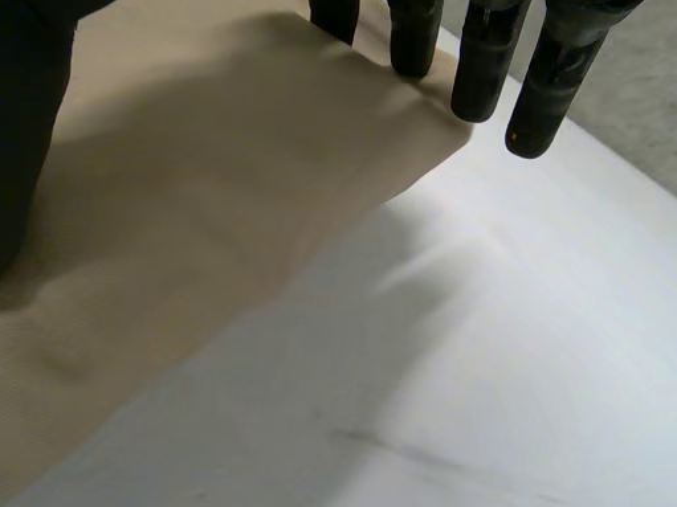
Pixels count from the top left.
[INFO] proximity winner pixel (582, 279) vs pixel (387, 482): pixel (387, 482)
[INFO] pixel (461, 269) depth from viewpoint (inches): 9.3
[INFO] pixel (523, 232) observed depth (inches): 11.6
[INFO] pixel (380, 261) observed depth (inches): 8.4
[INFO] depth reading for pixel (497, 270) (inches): 9.8
